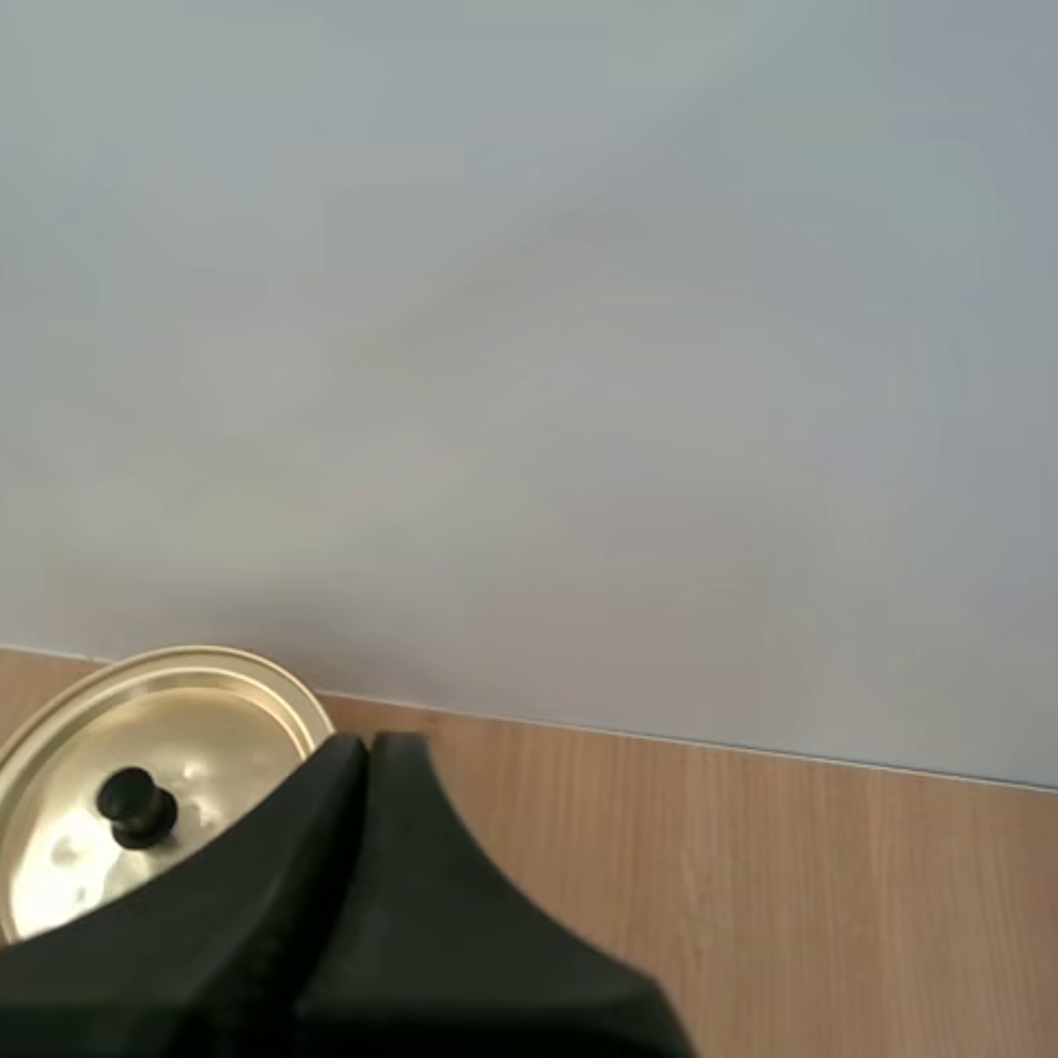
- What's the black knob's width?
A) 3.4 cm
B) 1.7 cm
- A) 3.4 cm
